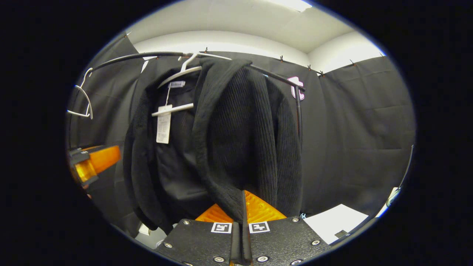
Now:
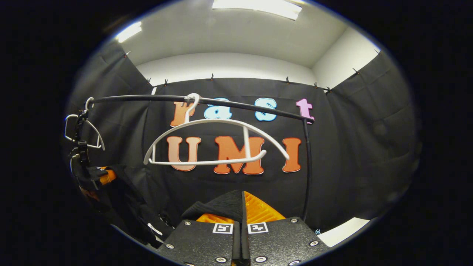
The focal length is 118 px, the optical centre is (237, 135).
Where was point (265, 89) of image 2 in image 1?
[258, 64]
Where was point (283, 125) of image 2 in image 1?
hidden
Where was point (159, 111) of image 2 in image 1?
[150, 81]
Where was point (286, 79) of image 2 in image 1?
[280, 57]
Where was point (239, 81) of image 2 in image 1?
[233, 54]
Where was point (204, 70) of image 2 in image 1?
[199, 45]
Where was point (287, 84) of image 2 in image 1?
[280, 62]
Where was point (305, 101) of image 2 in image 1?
[297, 78]
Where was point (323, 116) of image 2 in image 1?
[313, 96]
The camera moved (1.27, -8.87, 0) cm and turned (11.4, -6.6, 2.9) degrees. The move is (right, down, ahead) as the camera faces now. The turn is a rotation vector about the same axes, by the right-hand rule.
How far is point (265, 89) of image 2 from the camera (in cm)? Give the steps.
Same point in image 1: (258, 64)
Lens distortion: too large to triangulate
Depth by eye ~ 104.8 cm
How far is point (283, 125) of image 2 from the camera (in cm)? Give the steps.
Same point in image 1: hidden, so can't triangulate
Depth by eye ~ 95.1 cm
